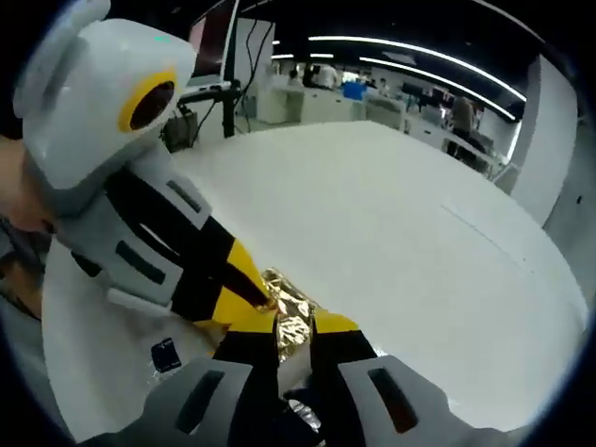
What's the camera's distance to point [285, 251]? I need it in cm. 17.9 cm.
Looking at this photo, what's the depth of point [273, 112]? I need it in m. 2.993 m.
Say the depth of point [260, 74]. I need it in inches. 107.0 in.
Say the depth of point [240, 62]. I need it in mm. 2687 mm.
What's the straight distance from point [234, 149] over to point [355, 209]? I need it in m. 0.269 m.
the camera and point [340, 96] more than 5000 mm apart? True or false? False.
